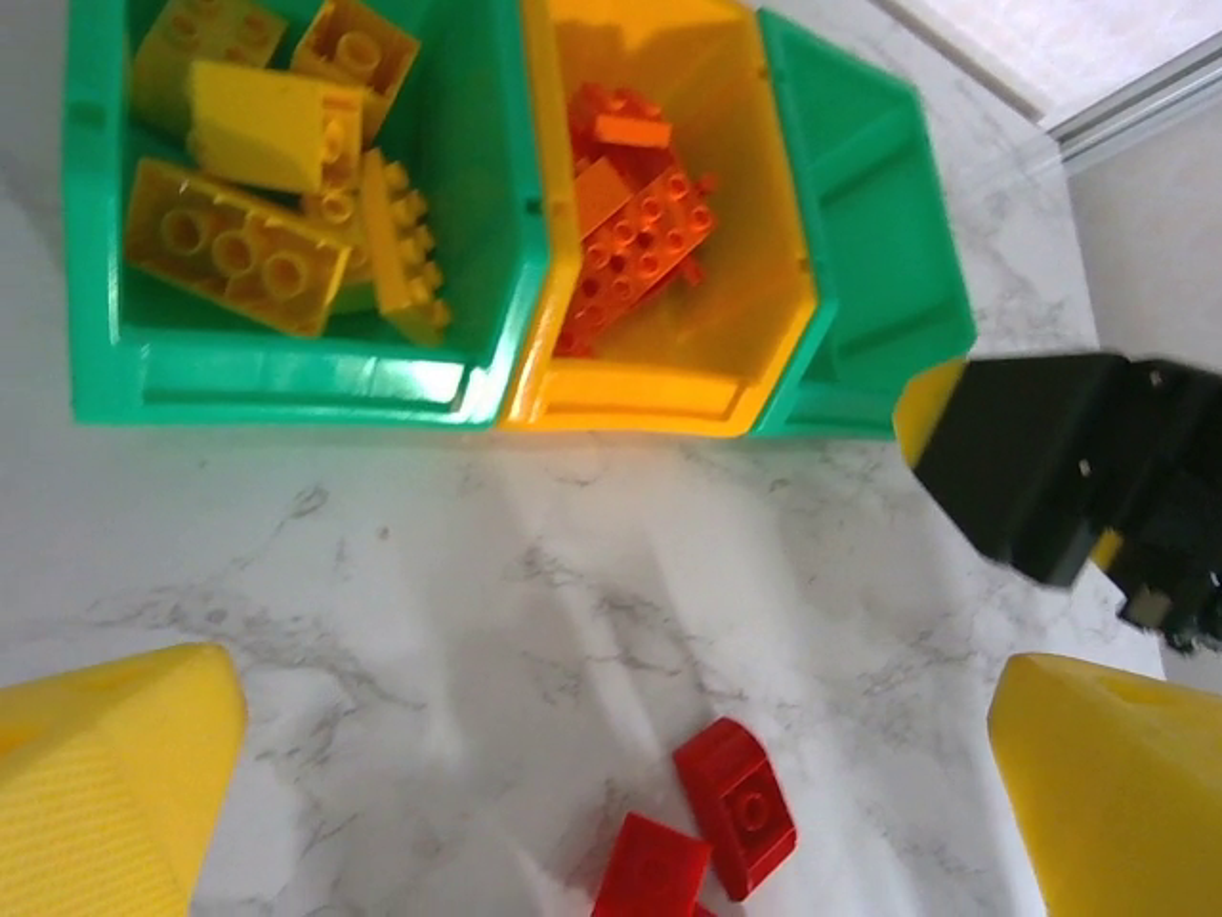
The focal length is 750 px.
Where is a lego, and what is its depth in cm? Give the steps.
Location: (197, 234)
Edge pixels: (210, 298), (252, 195)
Size in pixels = √((252 − 210)² + (298 − 195)²) = 111 px
True size ≈ 3.4 cm
Depth = focal length × true size ÷ size in pixels = 750 × 3.4 ÷ 111 = 23.0 cm
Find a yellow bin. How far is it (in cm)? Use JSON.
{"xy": [728, 358], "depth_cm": 32.2}
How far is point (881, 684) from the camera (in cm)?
38.4
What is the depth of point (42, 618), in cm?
20.0
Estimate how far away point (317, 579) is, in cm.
24.2
